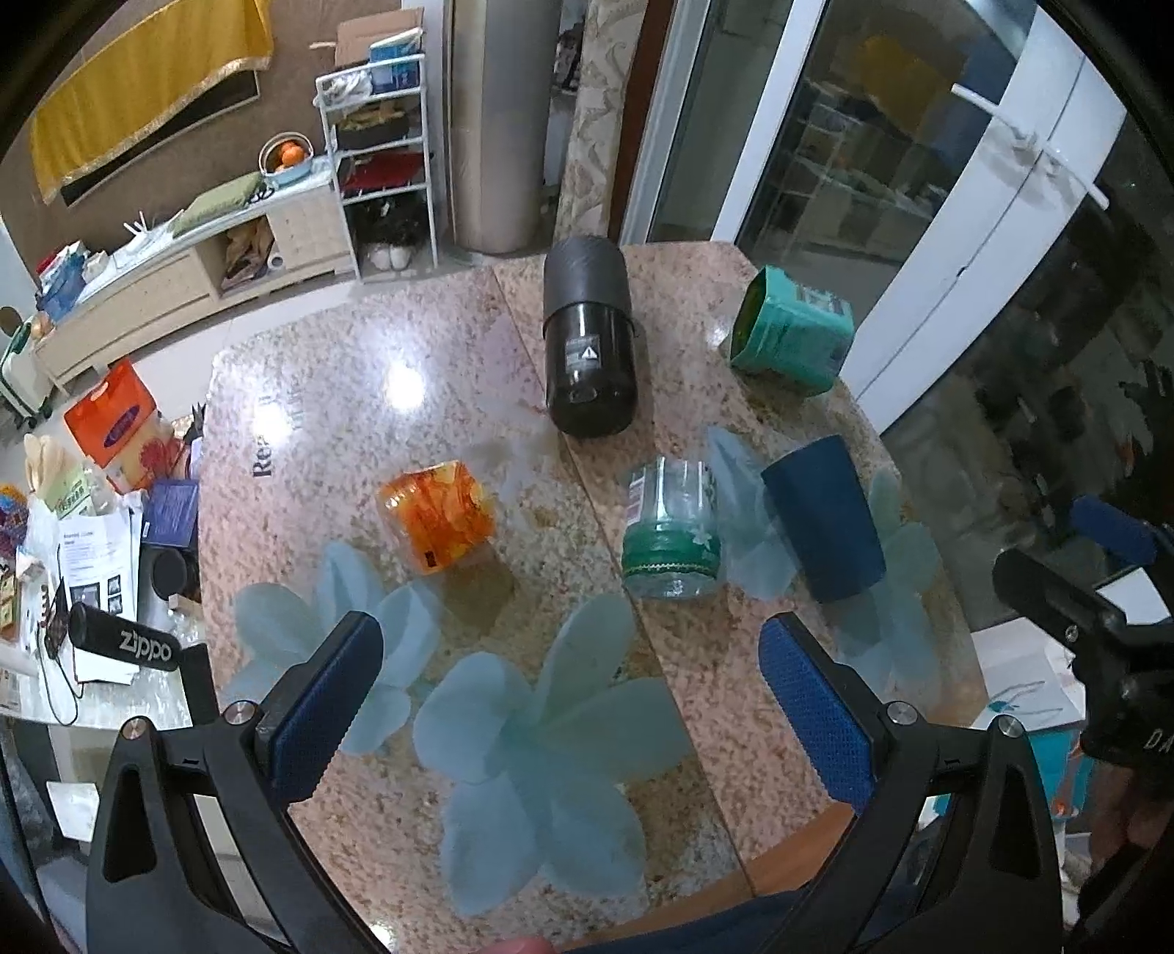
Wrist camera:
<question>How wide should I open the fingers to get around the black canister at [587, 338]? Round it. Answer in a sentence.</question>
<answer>The estimated width of the black canister at [587, 338] is 7 cm.</answer>
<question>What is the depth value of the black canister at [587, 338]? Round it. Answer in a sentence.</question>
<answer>From the lens, the black canister at [587, 338] is about 32 cm away.</answer>
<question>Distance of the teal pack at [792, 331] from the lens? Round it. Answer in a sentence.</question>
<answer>In camera coordinates, the teal pack at [792, 331] has a depth of 34 cm.</answer>
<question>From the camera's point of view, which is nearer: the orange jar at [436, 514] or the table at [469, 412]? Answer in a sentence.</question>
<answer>Between the orange jar at [436, 514] and the table at [469, 412], the one more in the foreground is the orange jar.</answer>
